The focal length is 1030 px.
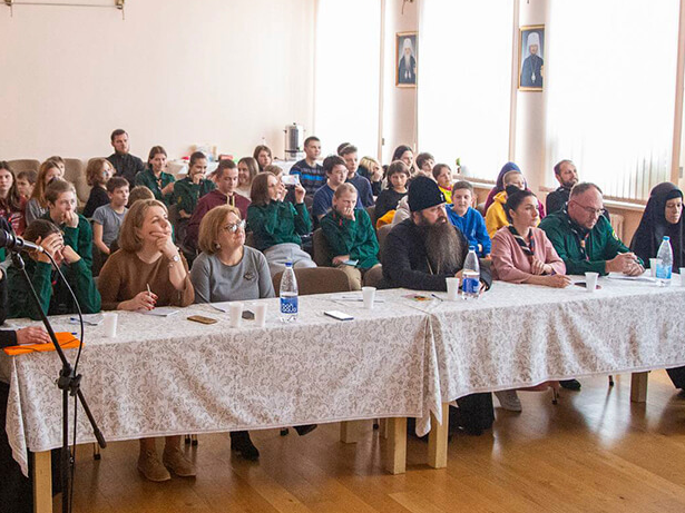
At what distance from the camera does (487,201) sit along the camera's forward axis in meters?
9.40

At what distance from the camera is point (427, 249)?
213 inches

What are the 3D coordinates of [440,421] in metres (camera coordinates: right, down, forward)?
(0.45, 0.76, 4.77)

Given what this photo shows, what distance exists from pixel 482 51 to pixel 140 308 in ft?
23.4

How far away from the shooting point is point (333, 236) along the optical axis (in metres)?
7.02

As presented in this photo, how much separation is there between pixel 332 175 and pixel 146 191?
1.81 metres

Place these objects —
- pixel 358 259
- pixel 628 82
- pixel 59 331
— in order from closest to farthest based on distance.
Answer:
pixel 59 331 → pixel 358 259 → pixel 628 82

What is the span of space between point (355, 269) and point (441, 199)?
1.56 metres

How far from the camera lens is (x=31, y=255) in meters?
4.54

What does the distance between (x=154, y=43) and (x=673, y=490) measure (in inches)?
394

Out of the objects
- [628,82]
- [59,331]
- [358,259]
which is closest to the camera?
[59,331]

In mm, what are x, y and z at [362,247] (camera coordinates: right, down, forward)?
(139, -62, 7140)

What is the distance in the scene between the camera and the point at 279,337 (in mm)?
4434

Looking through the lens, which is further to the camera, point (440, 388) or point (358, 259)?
point (358, 259)

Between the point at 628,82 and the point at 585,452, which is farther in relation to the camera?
the point at 628,82

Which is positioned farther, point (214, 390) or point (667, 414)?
point (667, 414)

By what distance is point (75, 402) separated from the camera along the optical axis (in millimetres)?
3935

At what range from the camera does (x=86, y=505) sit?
4337mm

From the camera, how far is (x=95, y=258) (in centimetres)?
671

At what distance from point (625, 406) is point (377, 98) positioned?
25.0ft

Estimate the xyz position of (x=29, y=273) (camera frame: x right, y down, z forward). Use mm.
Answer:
(-1374, 73, 4546)

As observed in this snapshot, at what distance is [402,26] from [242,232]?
7686mm

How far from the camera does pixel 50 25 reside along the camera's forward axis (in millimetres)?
12443
